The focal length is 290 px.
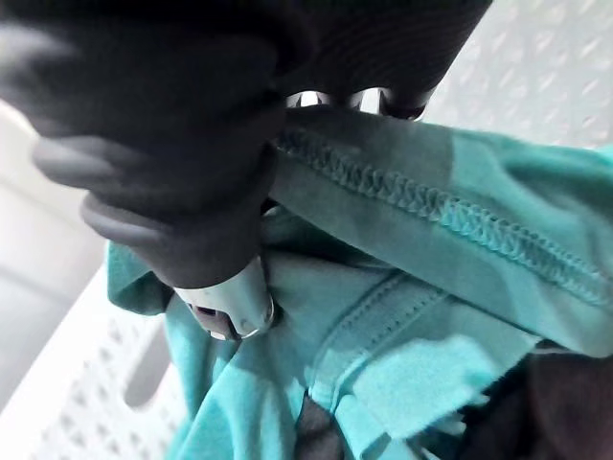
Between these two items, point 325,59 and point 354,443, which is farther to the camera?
point 354,443

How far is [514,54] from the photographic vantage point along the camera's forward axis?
100 mm

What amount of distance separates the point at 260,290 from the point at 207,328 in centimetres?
1.9

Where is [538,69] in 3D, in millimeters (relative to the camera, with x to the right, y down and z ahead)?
(84, -60, 99)

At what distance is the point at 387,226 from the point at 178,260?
52mm

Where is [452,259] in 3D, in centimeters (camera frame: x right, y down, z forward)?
(4.2, 0.5, 7.9)

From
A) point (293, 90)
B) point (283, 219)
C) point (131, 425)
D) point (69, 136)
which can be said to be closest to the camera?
point (69, 136)

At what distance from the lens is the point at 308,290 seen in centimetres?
8.7

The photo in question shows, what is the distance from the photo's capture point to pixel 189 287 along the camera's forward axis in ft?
0.230

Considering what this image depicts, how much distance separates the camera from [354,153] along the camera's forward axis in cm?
7.5

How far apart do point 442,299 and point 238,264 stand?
0.193ft

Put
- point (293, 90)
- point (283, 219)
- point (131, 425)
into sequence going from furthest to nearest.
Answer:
1. point (131, 425)
2. point (283, 219)
3. point (293, 90)

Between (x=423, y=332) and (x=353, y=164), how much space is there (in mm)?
52

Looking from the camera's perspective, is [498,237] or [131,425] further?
[131,425]

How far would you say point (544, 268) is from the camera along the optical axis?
0.252 ft

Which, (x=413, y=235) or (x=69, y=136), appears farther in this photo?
(x=413, y=235)

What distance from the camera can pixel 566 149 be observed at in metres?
0.081

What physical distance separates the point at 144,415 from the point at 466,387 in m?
0.139

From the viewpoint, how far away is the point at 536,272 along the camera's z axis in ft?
0.253

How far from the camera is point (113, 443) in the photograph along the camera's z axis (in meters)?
0.127

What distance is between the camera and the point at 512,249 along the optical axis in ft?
0.252

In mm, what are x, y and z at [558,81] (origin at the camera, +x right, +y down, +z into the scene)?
(90, -56, 99)
